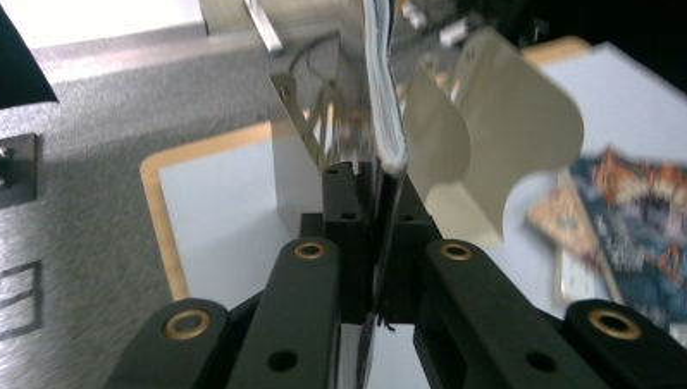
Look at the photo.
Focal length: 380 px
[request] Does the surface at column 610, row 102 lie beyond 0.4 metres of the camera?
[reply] Yep.
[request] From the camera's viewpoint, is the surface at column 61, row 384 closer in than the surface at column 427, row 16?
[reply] Yep.
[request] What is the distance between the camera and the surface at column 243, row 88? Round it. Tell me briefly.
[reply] The surface at column 243, row 88 sits about 1.51 metres away.
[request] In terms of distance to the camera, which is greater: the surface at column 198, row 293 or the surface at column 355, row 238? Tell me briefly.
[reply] The surface at column 198, row 293 is farther.
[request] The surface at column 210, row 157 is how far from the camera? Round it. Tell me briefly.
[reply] Its depth is about 0.45 metres.
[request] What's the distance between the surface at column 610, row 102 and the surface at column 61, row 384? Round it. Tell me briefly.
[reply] Somewhere around 1.25 metres.
